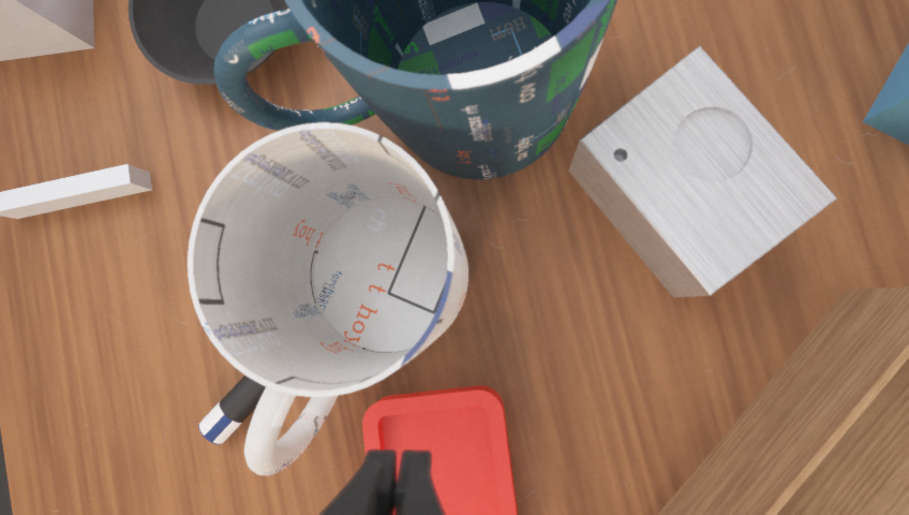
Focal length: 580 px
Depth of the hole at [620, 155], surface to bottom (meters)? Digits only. 0.009
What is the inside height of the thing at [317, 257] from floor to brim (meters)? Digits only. 0.097
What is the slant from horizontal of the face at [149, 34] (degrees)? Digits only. 59
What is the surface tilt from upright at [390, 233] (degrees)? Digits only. 90
